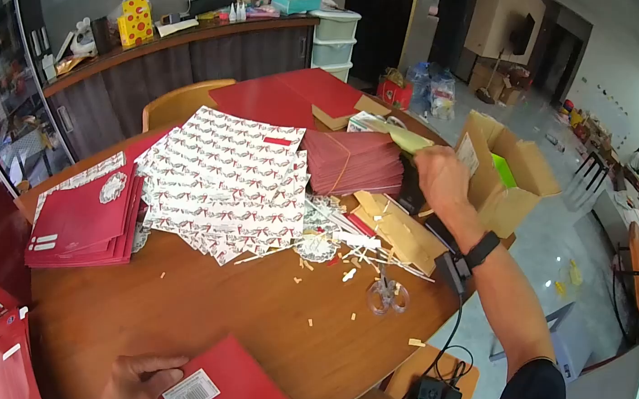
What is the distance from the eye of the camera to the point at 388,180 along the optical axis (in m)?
0.52

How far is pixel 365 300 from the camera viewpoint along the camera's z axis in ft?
1.28

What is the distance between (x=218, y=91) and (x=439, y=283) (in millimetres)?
1972

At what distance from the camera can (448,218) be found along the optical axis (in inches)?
15.39

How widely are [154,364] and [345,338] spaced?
25.4 cm

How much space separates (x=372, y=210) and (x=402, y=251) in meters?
0.10

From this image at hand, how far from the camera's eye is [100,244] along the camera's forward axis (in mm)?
330

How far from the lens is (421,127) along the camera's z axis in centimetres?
73.1

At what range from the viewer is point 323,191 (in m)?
0.50

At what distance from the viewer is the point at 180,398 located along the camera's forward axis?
0.796ft

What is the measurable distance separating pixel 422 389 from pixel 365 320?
0.38 metres

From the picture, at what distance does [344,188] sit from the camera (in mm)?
508

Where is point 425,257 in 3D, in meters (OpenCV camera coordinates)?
(0.186, 0.097, 0.451)

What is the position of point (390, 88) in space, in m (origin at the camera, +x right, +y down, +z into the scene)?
(0.577, -0.895, 2.063)

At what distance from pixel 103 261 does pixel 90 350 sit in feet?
0.48

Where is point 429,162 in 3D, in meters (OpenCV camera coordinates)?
(0.177, -0.061, 0.418)

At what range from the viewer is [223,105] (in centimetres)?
175.0
